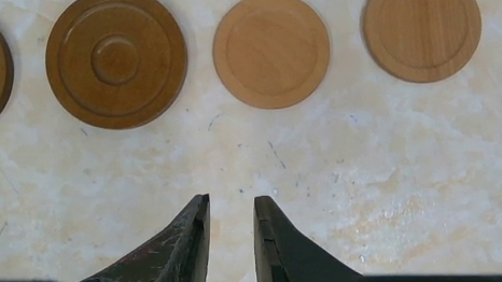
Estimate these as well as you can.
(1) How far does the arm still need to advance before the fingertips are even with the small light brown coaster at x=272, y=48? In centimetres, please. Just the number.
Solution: 18.5
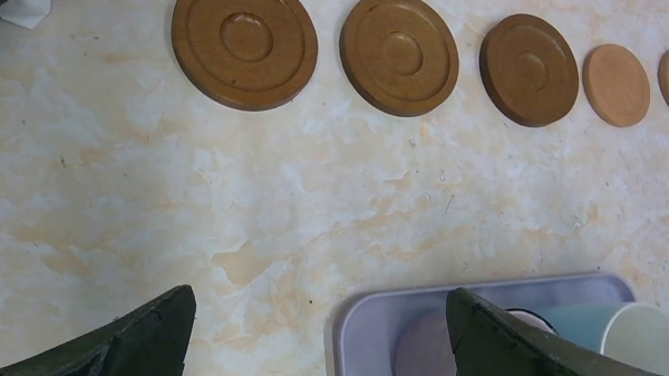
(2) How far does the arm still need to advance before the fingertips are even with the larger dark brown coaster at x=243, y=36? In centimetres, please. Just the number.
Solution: 24.8
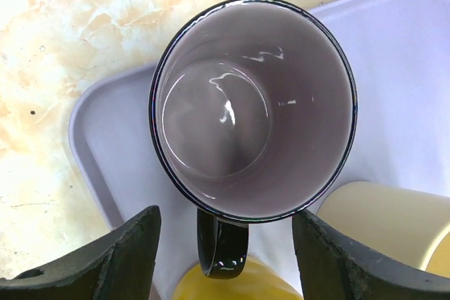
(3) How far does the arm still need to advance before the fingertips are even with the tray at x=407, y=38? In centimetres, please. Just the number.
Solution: 15.3
